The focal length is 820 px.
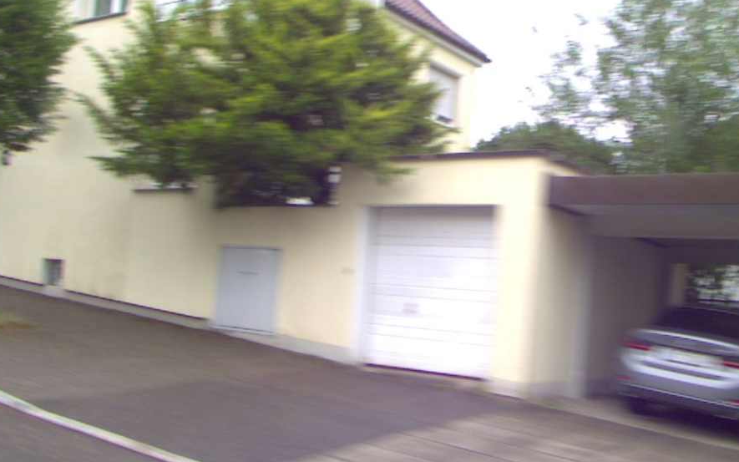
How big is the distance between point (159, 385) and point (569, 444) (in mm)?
4417

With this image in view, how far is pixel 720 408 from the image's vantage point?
8.18 meters

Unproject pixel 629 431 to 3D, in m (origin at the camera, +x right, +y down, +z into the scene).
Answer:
(2.76, 2.04, 8.38)

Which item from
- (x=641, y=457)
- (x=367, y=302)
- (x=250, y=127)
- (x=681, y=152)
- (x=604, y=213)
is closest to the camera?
(x=641, y=457)

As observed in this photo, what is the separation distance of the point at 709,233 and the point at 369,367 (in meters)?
4.81

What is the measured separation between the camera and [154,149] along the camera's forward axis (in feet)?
38.8

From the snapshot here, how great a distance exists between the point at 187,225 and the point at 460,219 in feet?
16.1

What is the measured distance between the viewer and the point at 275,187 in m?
12.8

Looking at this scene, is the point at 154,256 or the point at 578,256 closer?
the point at 578,256

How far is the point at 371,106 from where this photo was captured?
12.0 m

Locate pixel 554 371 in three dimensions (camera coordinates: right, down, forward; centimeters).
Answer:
(233, 169, 1008)

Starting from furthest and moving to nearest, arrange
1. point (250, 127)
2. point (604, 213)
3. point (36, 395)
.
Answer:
point (250, 127) > point (604, 213) > point (36, 395)

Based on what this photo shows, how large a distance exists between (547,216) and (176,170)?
538 centimetres

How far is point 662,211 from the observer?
31.4ft

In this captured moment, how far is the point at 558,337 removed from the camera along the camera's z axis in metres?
10.2

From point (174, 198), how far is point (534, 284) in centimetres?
666

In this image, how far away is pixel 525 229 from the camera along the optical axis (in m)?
9.75

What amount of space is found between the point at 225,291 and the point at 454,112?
1092 cm

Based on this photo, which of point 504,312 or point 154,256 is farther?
point 154,256

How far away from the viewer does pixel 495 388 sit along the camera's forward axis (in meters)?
9.71

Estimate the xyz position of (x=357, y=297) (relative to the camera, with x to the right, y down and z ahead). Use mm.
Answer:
(-132, 890, 11373)

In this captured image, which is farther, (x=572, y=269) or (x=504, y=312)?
(x=572, y=269)

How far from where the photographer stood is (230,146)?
1097 cm
